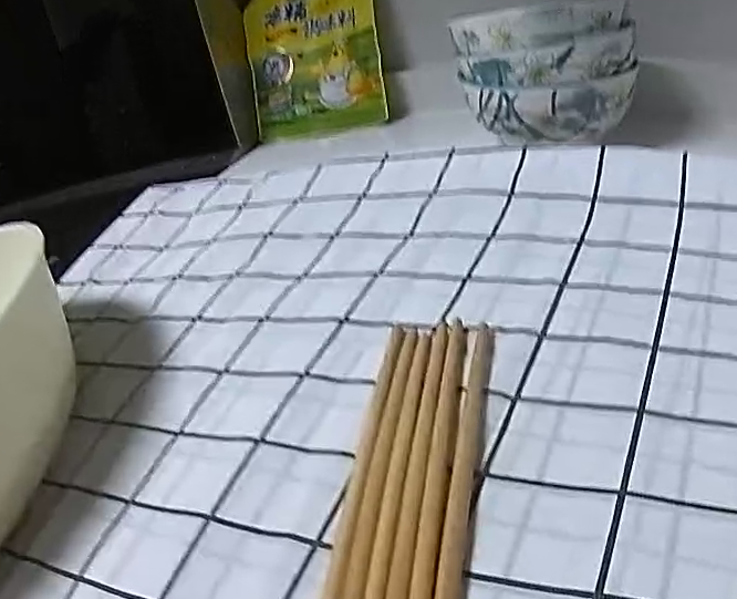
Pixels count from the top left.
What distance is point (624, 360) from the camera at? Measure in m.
That's 0.250 metres.

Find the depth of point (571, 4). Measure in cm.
I'd say 36.0 centimetres.

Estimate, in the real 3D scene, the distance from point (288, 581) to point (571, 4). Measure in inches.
Just about 13.2 inches.

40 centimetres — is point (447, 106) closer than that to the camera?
no

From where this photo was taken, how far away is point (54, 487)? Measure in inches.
Estimated at 11.2 inches.

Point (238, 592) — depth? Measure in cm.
About 20.6 centimetres from the camera.

